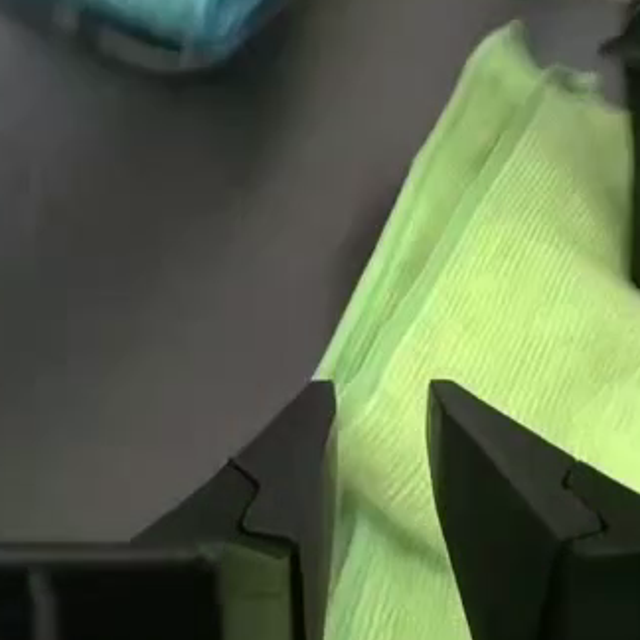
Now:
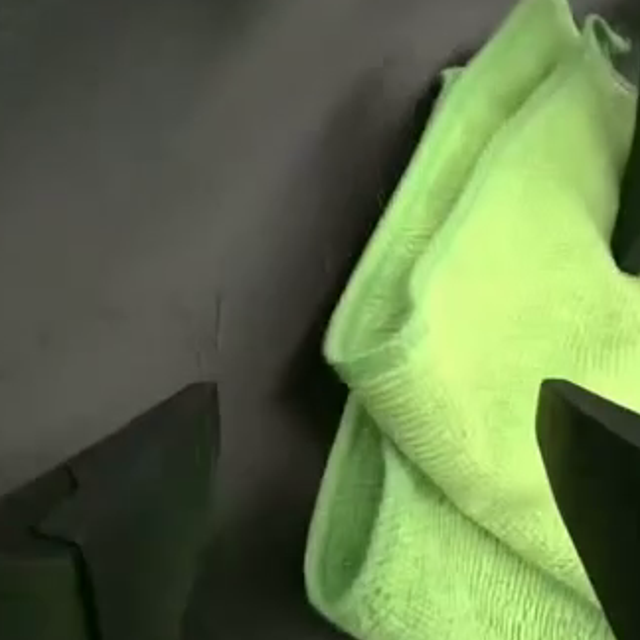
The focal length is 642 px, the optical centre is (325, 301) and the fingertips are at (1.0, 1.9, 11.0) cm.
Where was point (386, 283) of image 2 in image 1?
[353, 364]
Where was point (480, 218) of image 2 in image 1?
[450, 279]
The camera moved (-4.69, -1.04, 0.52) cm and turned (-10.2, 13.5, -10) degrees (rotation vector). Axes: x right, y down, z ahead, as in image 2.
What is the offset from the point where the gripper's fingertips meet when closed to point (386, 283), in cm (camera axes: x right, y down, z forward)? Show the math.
Same point in image 1: (353, 364)
Lens distortion: small
With the camera's turn undone = (353, 364) rotated by (10.2, -13.5, 10) degrees = (199, 240)
Shift in x = 199 - 386 = -187 px
Pixels from centre = 199 - 325 = -126 px
Depth = (focal length × move right - pixels from centre × move ahead) / shift = (642 × (-4.69) - (-126) × 0.52) / (-187) = (-3010.98 - (-65.52)) / (-187) = -2945.46 / (-187) = 15.8 cm
Right of the camera = (x - centre x) × depth / focal length = (386 - 325) × 15.8 / 642 = 1.5 cm
Down from the camera = (y - centre y) × depth / focal length = (283 - 301) × 15.8 / 642 = -0.4 cm
Offset = (right, down, depth) - fingertips = (1.5, -0.4, 15.8) - (1.0, 1.9, 11.0) = (0.5, -2.3, 4.8) cm
Between the fingers? no
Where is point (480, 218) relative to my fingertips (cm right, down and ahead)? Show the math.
Same point in image 1: (450, 279)
Lens distortion: small
With the camera's turn undone = (450, 279) rotated by (10.2, -13.5, 10) degrees = (310, 173)
Shift in x = 310 - 480 = -170 px
Pixels from centre = 310 - 325 = -15 px
Depth = (focal length × move right - pixels from centre × move ahead) / shift = (642 × (-4.69) - (-15) × 0.52) / (-170) = (-3010.98 - (-7.8)) / (-170) = -3003.18 / (-170) = 17.7 cm
Right of the camera = (x - centre x) × depth / focal length = (480 - 325) × 17.7 / 642 = 4.3 cm
Down from the camera = (y - centre y) × depth / focal length = (218 - 301) × 17.7 / 642 = -2.3 cm
Offset = (right, down, depth) - fingertips = (4.3, -2.3, 17.7) - (1.0, 1.9, 11.0) = (3.3, -4.2, 6.7) cm
Between the fingers? no
